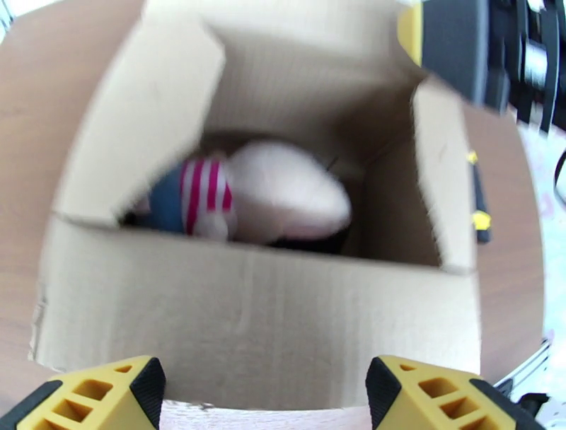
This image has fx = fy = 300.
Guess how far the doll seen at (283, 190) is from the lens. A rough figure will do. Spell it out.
Nineteen centimetres.
